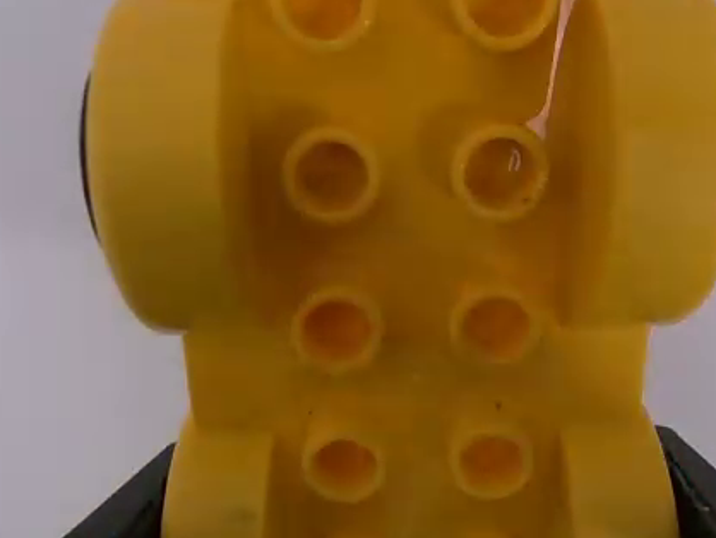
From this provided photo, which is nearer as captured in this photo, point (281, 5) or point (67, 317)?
point (281, 5)

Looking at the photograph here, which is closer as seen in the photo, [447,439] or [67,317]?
[447,439]

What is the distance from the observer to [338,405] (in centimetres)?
7.5

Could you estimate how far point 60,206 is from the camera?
174mm

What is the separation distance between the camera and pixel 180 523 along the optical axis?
74 mm

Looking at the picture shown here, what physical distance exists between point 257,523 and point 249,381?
0.015 meters

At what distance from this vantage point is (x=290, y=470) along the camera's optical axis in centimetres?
7.8

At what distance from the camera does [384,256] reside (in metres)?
0.068

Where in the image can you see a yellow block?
(410, 245)

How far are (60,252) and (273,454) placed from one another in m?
0.125

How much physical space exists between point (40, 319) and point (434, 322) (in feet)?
0.491

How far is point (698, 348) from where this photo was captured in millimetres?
162

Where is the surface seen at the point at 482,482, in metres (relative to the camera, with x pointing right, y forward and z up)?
(0.014, 0.074, -0.023)

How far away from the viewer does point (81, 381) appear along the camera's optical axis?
19.1 cm

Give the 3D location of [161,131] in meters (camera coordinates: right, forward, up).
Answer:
(-0.017, 0.058, 0.012)

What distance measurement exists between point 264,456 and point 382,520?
0.048 feet

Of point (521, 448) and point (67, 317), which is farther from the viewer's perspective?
point (67, 317)

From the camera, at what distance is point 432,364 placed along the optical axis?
71 millimetres
